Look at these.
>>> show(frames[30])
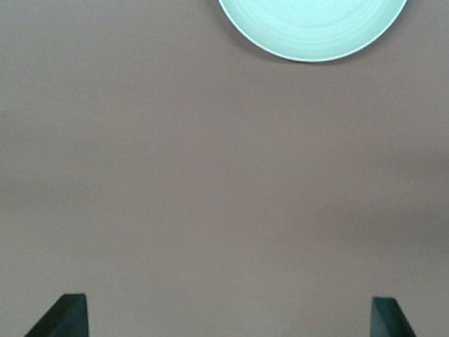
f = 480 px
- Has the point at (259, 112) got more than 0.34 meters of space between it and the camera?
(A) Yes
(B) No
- A
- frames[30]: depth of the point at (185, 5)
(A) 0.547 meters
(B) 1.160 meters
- A
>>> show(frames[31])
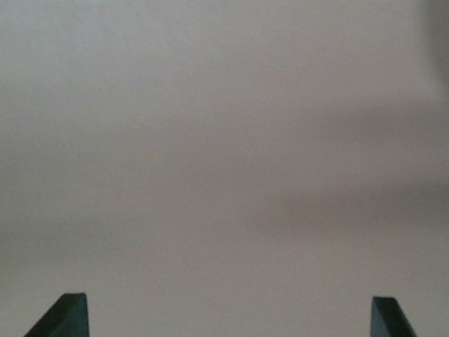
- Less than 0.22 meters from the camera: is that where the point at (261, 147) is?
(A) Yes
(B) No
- B
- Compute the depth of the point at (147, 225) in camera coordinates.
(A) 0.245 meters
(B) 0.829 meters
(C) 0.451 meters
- C
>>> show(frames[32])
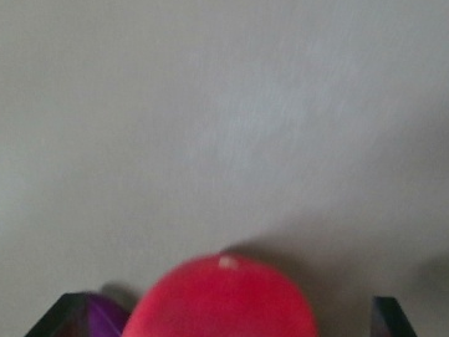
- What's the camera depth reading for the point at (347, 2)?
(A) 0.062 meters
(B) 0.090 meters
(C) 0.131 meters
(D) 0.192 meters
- D
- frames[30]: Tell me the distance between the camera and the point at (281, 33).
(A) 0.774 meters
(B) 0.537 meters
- B
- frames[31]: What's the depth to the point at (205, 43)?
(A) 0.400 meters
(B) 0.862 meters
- A
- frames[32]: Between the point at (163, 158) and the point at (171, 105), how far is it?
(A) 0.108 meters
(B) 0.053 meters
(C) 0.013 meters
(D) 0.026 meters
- D
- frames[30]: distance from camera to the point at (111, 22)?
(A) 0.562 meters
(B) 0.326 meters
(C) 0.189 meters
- A
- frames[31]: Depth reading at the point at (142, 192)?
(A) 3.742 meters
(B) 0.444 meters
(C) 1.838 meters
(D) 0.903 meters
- B
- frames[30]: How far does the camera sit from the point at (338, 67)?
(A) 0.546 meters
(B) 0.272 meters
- A
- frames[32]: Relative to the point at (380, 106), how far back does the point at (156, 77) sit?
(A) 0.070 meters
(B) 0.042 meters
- B
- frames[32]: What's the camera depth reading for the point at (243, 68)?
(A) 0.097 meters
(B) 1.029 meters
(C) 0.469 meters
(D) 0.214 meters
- D
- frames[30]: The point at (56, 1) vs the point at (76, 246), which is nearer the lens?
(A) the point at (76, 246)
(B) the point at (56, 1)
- B
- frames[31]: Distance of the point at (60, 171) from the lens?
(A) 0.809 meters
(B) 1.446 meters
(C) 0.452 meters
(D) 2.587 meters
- C
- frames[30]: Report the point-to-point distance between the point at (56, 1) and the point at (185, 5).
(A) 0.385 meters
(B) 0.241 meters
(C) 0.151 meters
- C
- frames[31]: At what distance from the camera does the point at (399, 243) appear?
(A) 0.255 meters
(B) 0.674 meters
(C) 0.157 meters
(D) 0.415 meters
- D
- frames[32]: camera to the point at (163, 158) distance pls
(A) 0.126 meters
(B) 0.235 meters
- B
